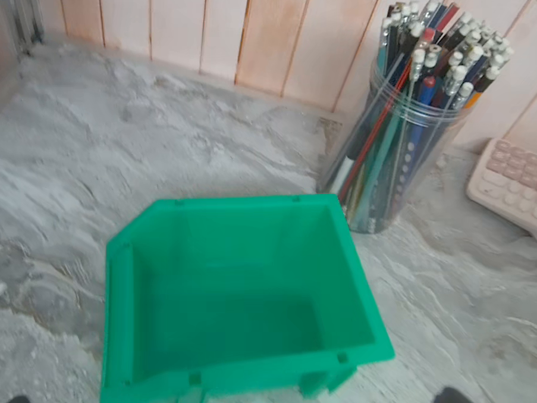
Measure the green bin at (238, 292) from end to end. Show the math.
Actual span ≈ 18.4 cm
Opposite edges: (105, 311), (374, 301)
Span in the image = sqrt((374 - 105)^2 + (311 - 301)^2) = 269 px
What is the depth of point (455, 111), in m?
0.292
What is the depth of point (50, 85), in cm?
48.7
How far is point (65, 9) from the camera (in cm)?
51.8
